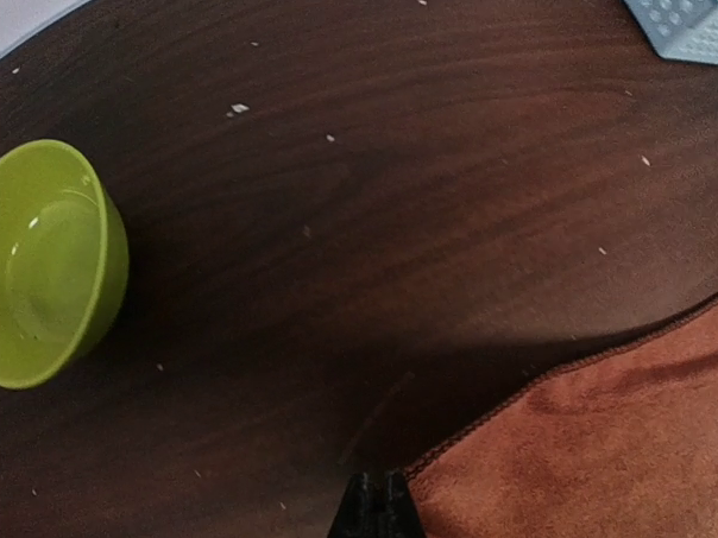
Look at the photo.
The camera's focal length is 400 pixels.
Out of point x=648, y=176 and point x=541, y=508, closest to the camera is point x=541, y=508.
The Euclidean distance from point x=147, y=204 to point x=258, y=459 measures 5.6 in.
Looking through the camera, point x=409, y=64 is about 8.3 in away.
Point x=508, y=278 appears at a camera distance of 7.5 in.
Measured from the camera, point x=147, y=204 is 7.5 in away.
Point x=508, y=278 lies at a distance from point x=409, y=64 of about 5.2 in.
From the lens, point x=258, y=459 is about 6.8 in away.
